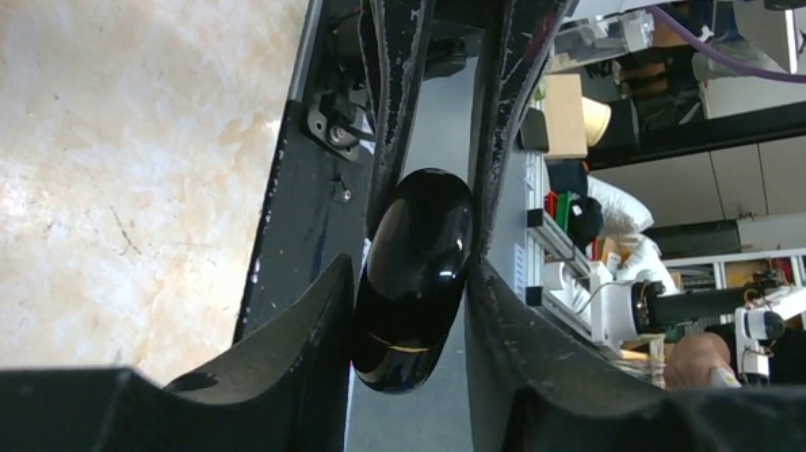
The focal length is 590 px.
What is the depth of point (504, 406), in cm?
7.7
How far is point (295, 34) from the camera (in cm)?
49.2
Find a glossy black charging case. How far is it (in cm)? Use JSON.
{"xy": [419, 256], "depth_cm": 12.5}
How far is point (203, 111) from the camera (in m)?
0.394
